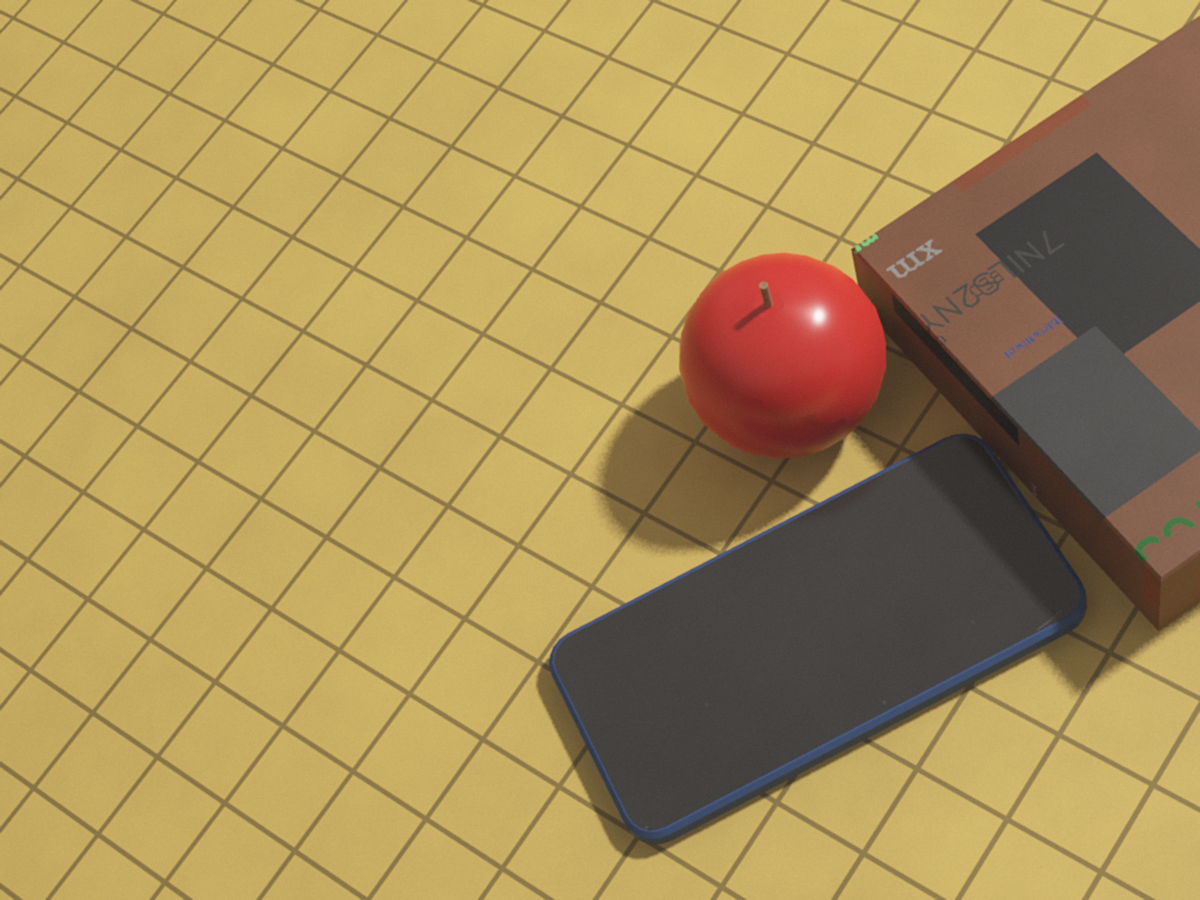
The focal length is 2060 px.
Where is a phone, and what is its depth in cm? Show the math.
Pixel: (814, 636)
Endpoints: (589, 752), (1039, 519)
Size in the image = sqrt((1039 - 589)^2 + (752 - 519)^2) = 507 px
Real size ≈ 14.7 cm
Depth = focal length * real size / size in the image = 2060 * 14.7 / 507 = 59.7 cm
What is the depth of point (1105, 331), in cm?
59.4
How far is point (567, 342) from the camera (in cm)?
67.4
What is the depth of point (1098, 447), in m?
0.58
